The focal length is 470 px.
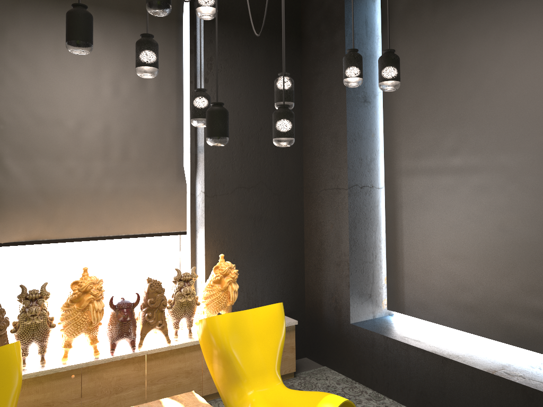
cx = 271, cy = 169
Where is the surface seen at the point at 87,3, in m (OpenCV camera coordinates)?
(-1.56, -1.41, 3.98)

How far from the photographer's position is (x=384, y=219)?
449 cm

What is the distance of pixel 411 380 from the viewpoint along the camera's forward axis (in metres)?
3.62

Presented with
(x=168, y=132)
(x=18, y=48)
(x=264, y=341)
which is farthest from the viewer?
(x=168, y=132)

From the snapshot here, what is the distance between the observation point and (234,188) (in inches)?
174

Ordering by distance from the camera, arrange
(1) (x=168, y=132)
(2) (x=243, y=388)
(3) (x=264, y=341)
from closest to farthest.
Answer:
(2) (x=243, y=388), (3) (x=264, y=341), (1) (x=168, y=132)

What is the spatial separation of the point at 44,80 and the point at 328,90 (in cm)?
249

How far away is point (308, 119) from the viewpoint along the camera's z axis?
478 cm

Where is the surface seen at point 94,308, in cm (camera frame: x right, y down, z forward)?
(-122, 96, 323)

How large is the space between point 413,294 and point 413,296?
0.05ft

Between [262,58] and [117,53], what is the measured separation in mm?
1371

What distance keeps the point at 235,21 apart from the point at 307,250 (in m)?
2.36

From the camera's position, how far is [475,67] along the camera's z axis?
3.66m

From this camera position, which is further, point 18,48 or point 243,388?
point 18,48

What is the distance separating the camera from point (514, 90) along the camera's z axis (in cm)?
339

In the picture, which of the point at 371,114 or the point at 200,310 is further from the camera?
the point at 371,114

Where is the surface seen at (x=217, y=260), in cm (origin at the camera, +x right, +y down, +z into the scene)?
(-50, 84, 429)

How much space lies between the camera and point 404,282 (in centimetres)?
424

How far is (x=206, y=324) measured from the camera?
10.2 feet

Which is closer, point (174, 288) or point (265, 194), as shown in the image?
point (174, 288)

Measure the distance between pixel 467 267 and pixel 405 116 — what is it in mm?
1407

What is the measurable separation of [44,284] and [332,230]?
2.47 m

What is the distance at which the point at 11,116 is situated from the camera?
11.9 ft
